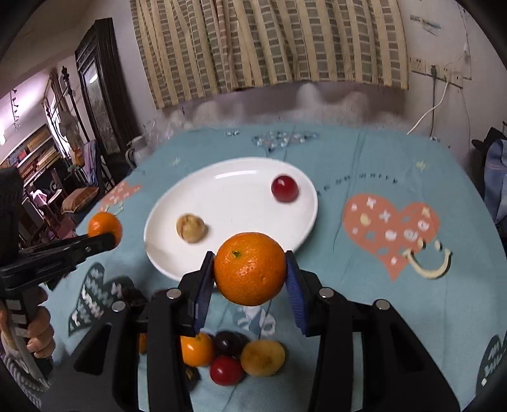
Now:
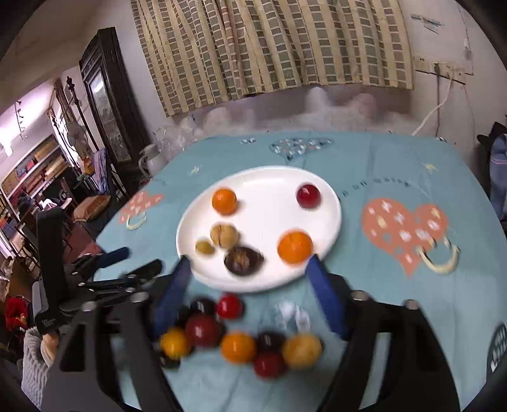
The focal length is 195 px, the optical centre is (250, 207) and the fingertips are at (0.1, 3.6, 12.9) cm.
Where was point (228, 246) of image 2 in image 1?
[191, 238]
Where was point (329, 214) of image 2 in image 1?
[305, 207]
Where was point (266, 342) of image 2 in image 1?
[223, 345]
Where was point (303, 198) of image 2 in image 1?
[278, 191]
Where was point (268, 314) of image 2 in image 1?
[230, 313]
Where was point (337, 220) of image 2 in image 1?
[313, 215]
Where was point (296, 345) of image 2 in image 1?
[255, 351]
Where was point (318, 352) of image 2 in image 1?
[280, 358]
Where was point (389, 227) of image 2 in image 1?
[372, 225]
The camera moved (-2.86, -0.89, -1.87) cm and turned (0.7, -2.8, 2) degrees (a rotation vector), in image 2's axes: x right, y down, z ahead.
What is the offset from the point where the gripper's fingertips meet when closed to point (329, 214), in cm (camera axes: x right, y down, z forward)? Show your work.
Same point in image 1: (305, 207)
Lens distortion: too large to triangulate
Depth by eye ≈ 26.8 cm
Right of the camera ≈ 11.4 cm
Down from the camera ≈ 1.0 cm
From the fingertips = (right, down, depth) - fingertips = (11.4, 1.0, 26.8) - (0.1, 3.6, 12.9) = (11.3, -2.6, 13.9) cm
Between the fingers? no
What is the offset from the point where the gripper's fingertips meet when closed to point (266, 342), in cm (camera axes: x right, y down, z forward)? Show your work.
Same point in image 1: (223, 345)
Lens distortion: too large to triangulate
Depth by eye ≈ 15.6 cm
Right of the camera ≈ 1.5 cm
Down from the camera ≈ 13.2 cm
From the fingertips = (right, down, depth) - fingertips = (1.5, 13.2, 15.6) - (0.1, 3.6, 12.9) = (1.4, 9.6, 2.7) cm
Between the fingers? no
